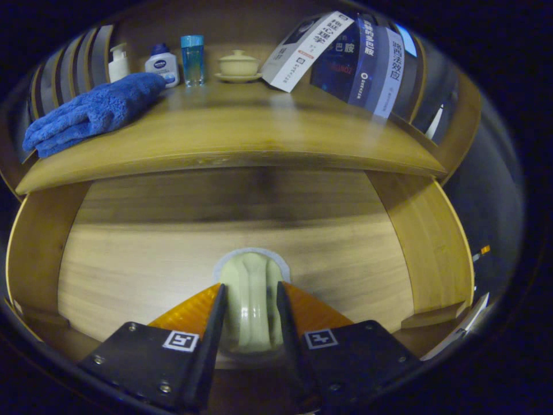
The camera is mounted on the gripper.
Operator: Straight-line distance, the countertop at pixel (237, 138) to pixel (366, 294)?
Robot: The direct distance between the countertop at pixel (237, 138) and pixel (366, 294) works out to 22.6 cm.
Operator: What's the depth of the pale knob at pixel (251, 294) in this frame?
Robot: The pale knob at pixel (251, 294) sits 12.7 cm from the camera.
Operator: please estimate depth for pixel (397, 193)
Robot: The distance between the lens and pixel (397, 193) is 23.6 cm.
